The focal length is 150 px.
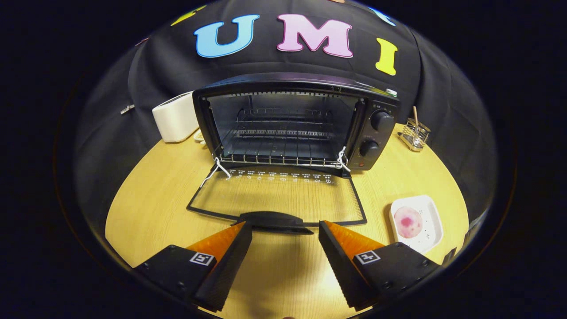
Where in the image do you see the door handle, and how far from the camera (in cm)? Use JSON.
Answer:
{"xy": [274, 221], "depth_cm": 17.8}

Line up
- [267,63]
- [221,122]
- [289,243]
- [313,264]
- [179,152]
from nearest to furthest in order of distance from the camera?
[313,264] → [289,243] → [221,122] → [179,152] → [267,63]

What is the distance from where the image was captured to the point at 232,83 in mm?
156

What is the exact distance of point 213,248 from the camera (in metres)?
0.084

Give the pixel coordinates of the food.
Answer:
[408, 221]

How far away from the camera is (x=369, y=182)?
0.904 feet

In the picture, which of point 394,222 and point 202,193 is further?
point 202,193

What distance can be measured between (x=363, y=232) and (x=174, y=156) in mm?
513

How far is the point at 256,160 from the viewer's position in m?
0.252

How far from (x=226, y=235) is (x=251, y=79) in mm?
220

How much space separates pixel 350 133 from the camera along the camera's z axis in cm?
21.9

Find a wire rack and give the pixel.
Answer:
(277, 148)

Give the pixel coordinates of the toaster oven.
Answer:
[294, 122]

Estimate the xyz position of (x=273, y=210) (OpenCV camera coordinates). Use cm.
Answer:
(-2.2, 8.4, 22.7)

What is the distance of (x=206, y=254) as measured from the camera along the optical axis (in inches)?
2.60

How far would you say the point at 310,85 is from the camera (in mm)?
157

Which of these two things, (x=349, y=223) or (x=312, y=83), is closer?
(x=312, y=83)

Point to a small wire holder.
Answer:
(415, 135)

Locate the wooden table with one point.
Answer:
(150, 204)

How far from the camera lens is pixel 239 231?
119 millimetres

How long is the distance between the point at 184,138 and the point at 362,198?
1.748 feet

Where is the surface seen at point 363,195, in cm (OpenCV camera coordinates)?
(14.7, 6.7, 24.9)

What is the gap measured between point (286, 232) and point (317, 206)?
0.076 meters
